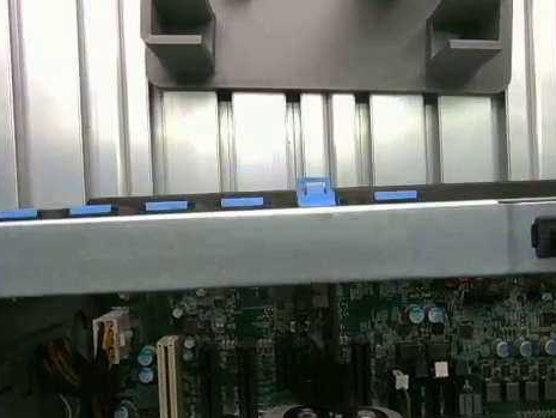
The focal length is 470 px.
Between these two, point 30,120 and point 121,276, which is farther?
point 30,120

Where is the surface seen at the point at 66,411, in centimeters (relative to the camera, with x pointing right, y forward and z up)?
(-9.6, 21.1, -9.2)

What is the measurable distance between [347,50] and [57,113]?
0.17m

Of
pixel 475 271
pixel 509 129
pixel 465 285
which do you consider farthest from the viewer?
pixel 509 129

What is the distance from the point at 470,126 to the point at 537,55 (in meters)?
0.06

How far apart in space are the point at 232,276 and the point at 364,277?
0.03 metres

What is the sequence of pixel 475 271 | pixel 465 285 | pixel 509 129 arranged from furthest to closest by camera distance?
1. pixel 509 129
2. pixel 465 285
3. pixel 475 271

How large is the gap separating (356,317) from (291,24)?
16.8 centimetres

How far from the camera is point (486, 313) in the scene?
247 mm

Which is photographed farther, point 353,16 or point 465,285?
point 353,16

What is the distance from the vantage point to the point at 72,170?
0.898ft

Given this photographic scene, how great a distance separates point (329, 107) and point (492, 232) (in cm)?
18.4

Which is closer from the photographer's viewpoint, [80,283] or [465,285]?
[80,283]

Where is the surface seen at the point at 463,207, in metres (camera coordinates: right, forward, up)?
(0.041, 0.103, 0.000)

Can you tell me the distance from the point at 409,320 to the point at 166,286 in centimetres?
17.7

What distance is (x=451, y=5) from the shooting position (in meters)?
0.24

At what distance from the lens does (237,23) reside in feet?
0.90

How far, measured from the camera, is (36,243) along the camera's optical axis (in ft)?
0.34

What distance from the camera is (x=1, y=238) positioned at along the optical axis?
0.344ft

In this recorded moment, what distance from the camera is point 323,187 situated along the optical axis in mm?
142

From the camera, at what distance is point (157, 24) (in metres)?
0.24

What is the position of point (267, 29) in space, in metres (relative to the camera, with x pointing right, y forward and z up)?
(-0.006, 0.273, 0.102)

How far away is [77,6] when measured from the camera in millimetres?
280
